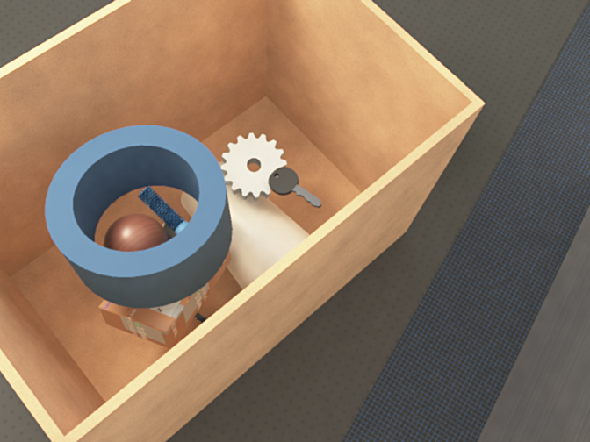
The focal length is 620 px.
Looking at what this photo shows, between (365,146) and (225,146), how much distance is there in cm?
14.8

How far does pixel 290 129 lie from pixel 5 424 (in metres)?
0.356

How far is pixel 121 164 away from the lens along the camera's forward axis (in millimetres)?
410

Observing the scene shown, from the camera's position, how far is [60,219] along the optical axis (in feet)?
1.219

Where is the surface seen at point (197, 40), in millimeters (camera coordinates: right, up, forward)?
(-73, 137, 472)

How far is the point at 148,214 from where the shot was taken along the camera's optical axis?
0.570m

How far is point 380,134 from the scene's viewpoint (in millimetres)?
490

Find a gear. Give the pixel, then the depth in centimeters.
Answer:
(247,156), 49.0 centimeters

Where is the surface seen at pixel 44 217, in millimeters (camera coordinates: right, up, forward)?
(-203, 3, 507)

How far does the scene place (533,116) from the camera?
4.675ft

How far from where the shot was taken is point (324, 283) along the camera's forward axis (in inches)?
18.37

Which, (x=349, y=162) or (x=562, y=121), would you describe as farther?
(x=562, y=121)

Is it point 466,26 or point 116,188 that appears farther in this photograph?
point 466,26

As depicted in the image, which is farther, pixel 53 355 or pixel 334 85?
pixel 334 85

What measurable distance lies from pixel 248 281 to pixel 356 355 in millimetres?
120

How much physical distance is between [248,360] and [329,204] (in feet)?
0.559

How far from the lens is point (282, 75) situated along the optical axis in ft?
1.851

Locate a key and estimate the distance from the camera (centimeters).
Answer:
[290, 185], 47.9 centimeters

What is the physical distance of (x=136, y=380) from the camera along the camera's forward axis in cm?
30.5
